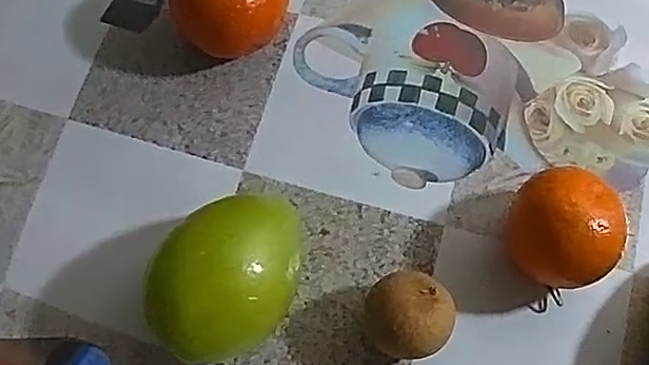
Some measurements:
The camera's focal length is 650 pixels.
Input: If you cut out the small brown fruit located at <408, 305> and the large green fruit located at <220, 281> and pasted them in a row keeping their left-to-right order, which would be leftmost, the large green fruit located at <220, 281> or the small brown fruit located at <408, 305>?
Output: The large green fruit
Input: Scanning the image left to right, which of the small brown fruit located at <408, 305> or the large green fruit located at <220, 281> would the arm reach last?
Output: The small brown fruit
